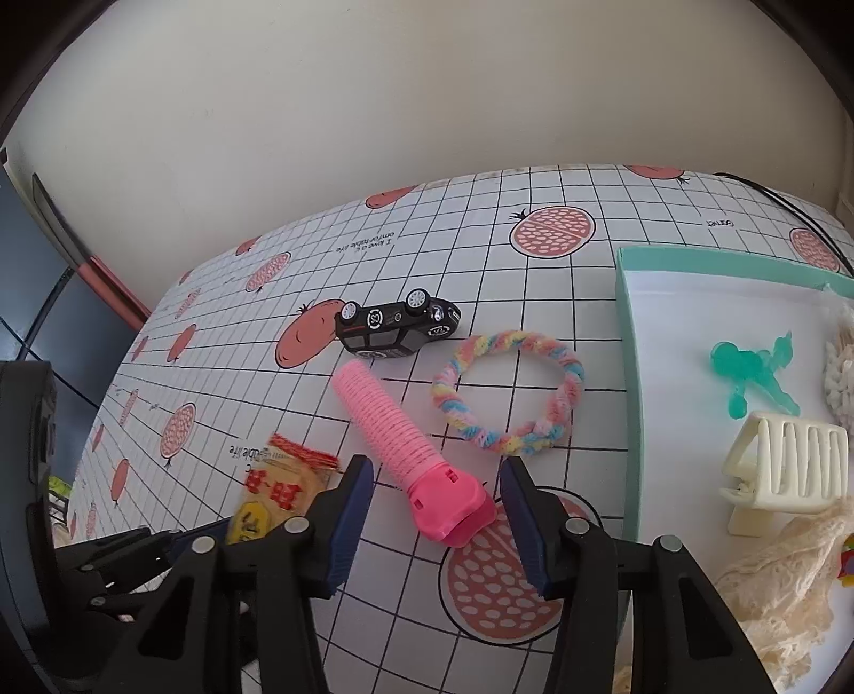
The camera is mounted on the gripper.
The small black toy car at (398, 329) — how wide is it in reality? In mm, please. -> roughly 30 mm
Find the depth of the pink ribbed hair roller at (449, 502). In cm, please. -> roughly 11.1 cm
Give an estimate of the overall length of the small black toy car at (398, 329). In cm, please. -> roughly 7.2 cm
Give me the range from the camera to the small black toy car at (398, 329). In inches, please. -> roughly 6.7 in
